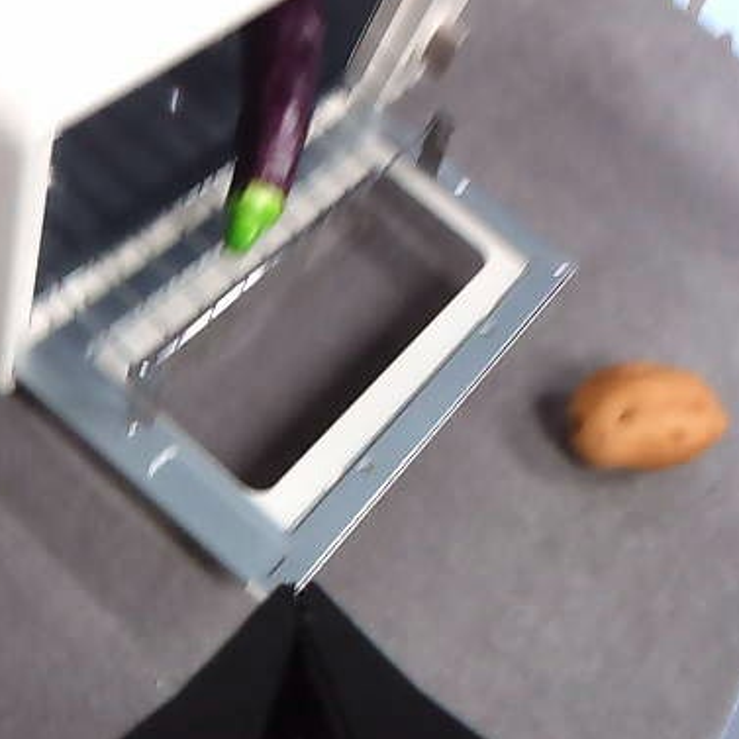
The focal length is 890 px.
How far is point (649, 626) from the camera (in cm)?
50.0
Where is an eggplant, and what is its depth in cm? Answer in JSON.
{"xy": [285, 40], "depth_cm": 41.7}
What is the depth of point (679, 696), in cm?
48.7
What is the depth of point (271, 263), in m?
0.481
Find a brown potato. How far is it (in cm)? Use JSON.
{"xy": [641, 414], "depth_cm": 49.4}
